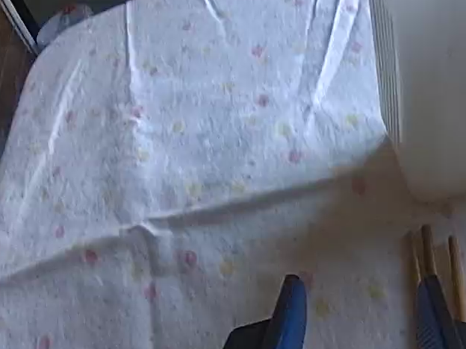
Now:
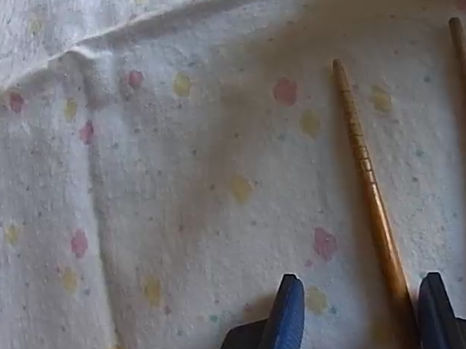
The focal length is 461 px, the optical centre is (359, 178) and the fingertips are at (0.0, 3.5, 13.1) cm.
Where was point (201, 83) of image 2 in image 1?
[241, 268]
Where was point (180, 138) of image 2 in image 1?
[224, 308]
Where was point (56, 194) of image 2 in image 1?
[123, 336]
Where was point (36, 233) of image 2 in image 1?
out of view
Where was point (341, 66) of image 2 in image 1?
[347, 263]
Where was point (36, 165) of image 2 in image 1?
[107, 311]
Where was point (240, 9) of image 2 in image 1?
[273, 210]
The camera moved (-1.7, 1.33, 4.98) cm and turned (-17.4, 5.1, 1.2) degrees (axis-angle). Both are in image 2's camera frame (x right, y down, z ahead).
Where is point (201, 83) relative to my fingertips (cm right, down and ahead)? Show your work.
Match in image 1: (241, 268)
Lens distortion: too large to triangulate
Estimated depth ≈ 14.9 cm
Right of the camera ≈ -5.4 cm
Down from the camera ≈ -3.2 cm
From the fingertips = (right, down, depth) − fingertips = (-5.4, -3.2, 14.9) − (0.0, 3.5, 13.1) = (-5.4, -6.7, 1.8) cm
Would the fingertips close on that exact spot? no
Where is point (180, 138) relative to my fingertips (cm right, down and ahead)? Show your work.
Match in image 1: (224, 308)
Lens distortion: too large to triangulate
Estimated depth ≈ 14.3 cm
Right of the camera ≈ -5.9 cm
Down from the camera ≈ -1.3 cm
From the fingertips = (right, down, depth) − fingertips = (-5.9, -1.3, 14.3) − (0.0, 3.5, 13.1) = (-5.9, -4.8, 1.2) cm
Would the fingertips close on that exact spot? no
